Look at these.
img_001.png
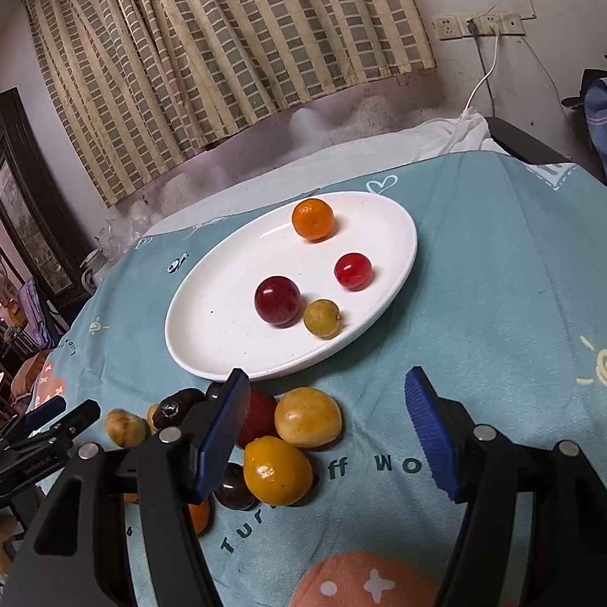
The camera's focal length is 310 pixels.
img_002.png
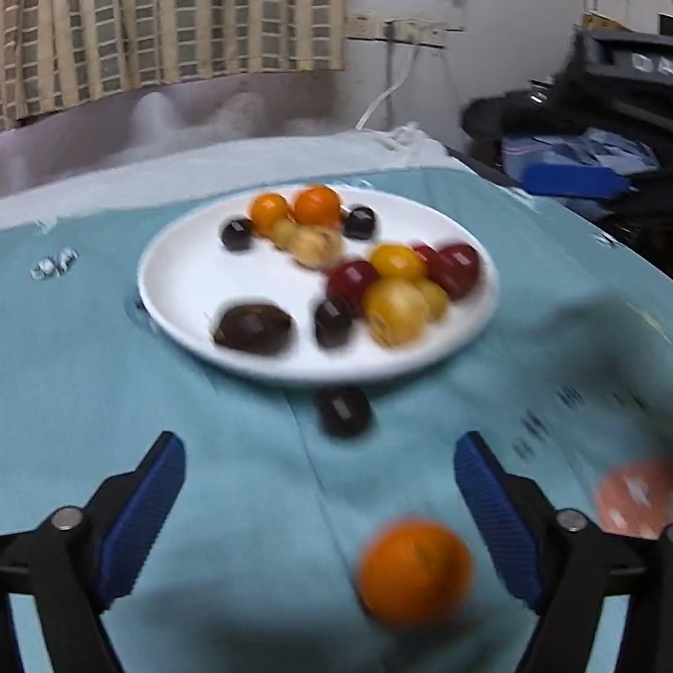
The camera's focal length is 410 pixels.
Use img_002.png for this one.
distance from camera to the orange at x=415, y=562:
12.6 cm
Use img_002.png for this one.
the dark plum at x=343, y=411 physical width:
2.6 cm
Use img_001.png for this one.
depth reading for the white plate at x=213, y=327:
29.1 cm
